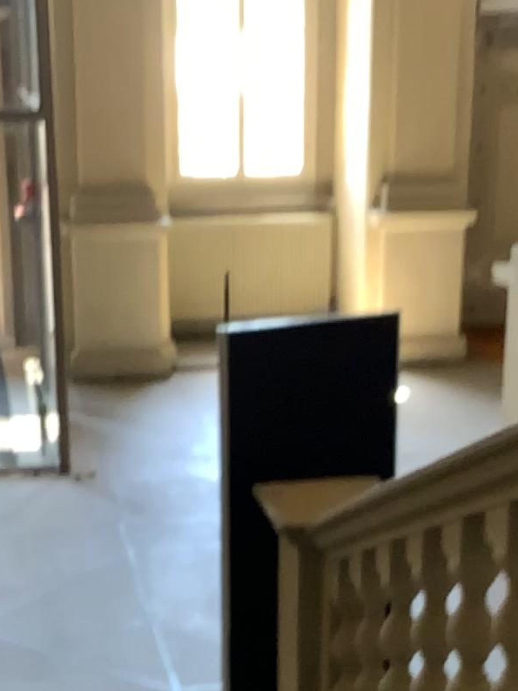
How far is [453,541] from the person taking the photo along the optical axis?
3332 mm

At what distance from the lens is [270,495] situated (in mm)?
4609

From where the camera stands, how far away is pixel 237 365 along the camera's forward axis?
4.94 metres

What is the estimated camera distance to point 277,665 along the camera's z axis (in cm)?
480
